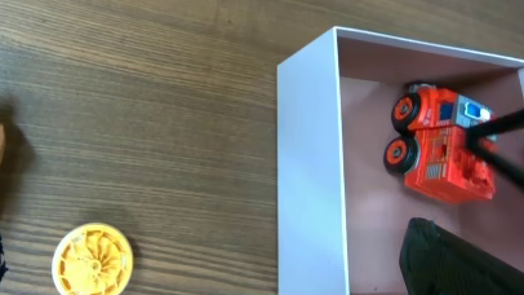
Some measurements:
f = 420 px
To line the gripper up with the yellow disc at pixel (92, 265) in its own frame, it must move 5.8 inches down.
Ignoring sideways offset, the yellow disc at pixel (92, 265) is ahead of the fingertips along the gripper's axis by 4.8 inches.
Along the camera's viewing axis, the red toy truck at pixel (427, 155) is 13.8 inches out.
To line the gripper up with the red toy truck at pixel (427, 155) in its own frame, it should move 7.4 inches right and 5.2 inches down.
